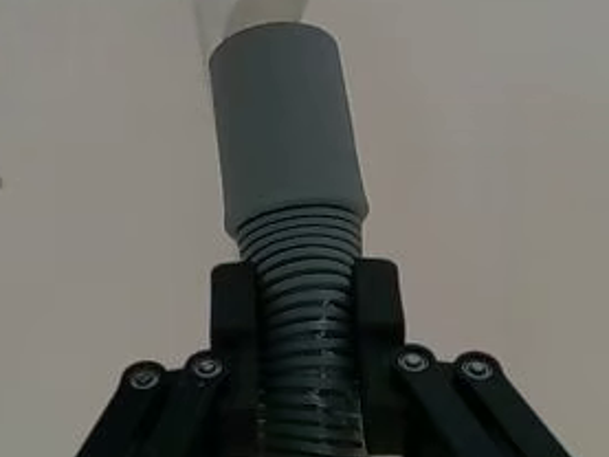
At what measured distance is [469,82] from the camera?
386 millimetres

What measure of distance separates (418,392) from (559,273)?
0.265 meters

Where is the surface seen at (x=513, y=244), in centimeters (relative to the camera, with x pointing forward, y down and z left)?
(38.8, 0.7, -9.2)

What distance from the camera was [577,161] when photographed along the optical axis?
388 millimetres

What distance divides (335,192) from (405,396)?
0.043 metres

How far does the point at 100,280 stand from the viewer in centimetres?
39.0

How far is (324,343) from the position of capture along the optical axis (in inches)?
6.26

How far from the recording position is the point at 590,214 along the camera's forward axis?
1.279 ft

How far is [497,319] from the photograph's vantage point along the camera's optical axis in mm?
389

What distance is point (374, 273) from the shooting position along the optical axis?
0.532 feet

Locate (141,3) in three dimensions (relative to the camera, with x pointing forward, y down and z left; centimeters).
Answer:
(40.3, -10.7, 7.7)

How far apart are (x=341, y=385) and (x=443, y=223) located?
9.44 inches

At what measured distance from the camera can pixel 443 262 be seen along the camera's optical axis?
1.273 feet

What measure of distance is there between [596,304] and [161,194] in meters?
0.207

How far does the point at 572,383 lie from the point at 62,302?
8.96 inches

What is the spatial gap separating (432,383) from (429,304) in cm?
24.8

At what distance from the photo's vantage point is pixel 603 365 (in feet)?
1.290

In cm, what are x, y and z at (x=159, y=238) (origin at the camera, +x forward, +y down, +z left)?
(41.6, 0.5, 7.0)
